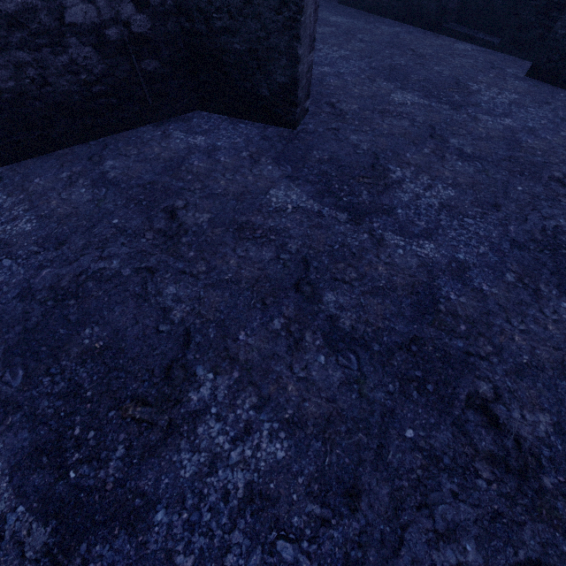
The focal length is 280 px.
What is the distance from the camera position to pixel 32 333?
228 cm

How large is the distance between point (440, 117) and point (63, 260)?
5456mm

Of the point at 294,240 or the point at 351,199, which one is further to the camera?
the point at 351,199

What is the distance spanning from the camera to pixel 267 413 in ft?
6.44

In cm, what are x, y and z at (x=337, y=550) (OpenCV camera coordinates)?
(30, 148, 157)

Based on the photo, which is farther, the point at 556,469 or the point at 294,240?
the point at 294,240

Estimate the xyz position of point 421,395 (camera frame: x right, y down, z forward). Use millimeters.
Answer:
(998, 813, 2041)

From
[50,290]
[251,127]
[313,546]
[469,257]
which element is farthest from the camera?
[251,127]

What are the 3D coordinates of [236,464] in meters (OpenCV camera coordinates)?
(-0.29, 1.15, 1.79)

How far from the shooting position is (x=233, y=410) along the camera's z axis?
1.97m

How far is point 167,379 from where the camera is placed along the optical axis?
209 cm

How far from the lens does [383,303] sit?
97.7 inches

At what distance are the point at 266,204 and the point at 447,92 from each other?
14.1 ft

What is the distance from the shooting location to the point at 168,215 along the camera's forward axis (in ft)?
10.2

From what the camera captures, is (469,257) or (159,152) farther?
(159,152)

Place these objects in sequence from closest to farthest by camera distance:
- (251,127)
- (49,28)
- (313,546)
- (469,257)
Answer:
(313,546) → (469,257) → (49,28) → (251,127)

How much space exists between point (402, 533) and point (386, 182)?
3298 mm

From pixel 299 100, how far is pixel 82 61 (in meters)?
2.66

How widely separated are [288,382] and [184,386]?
760 millimetres

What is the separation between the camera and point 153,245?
112 inches

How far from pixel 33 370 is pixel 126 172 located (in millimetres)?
2477

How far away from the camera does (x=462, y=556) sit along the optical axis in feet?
5.11

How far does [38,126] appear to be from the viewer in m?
3.51
